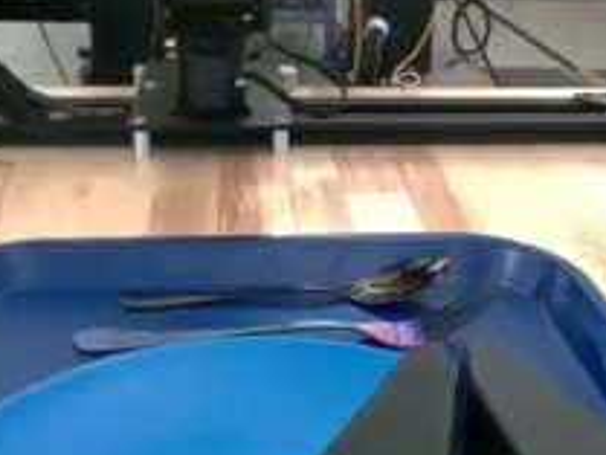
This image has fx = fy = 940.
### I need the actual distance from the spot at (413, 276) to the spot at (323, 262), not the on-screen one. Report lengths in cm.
Around 5.1 centimeters.

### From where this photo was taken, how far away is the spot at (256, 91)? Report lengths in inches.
It's roughly 30.7 inches from the lens.

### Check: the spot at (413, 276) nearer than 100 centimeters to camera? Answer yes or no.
Yes

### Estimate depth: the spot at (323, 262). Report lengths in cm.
Maybe 52.8 centimeters.

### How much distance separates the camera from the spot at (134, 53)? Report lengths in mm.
1147 millimeters, roughly.

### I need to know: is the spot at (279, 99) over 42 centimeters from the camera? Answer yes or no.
Yes

